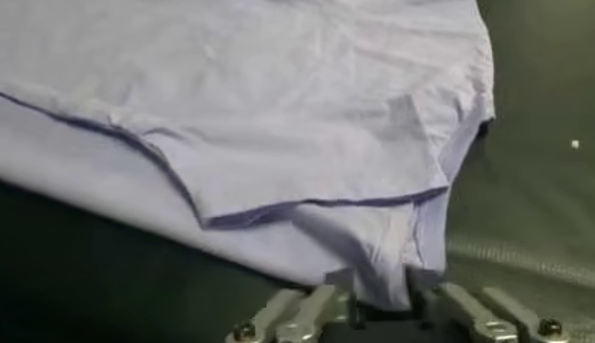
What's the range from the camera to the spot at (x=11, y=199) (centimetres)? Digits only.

33.7

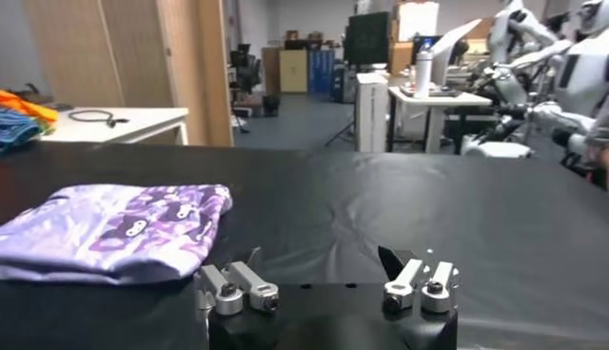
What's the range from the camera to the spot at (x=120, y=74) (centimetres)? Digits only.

220.7

